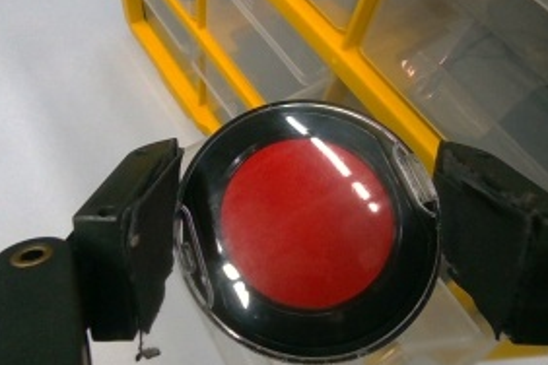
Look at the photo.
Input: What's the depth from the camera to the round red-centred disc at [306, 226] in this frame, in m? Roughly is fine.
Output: 0.08 meters
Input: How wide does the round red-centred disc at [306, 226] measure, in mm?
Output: 31 millimeters
